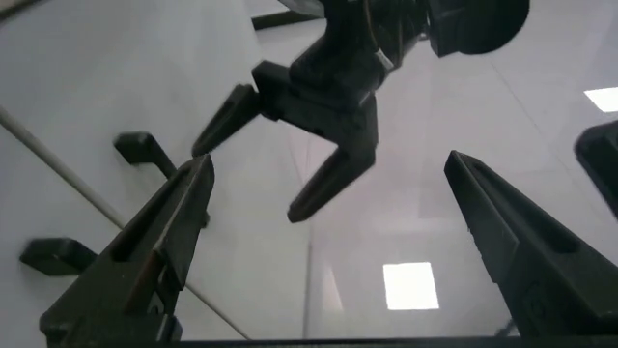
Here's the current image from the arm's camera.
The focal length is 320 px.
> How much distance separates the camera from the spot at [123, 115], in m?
0.230 m.
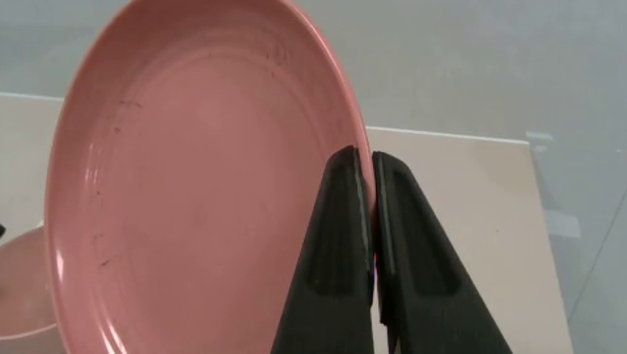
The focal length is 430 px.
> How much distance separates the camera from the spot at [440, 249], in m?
0.086 m.
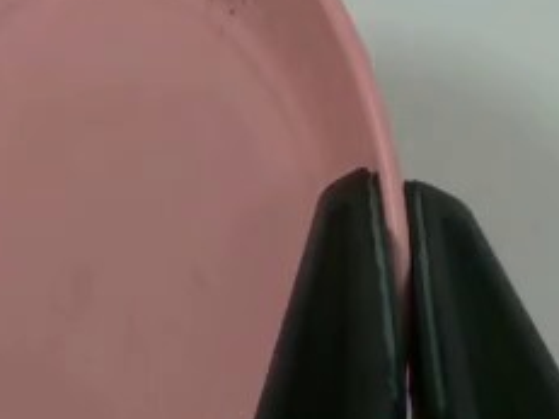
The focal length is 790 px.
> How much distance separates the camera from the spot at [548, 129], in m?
0.248 m.
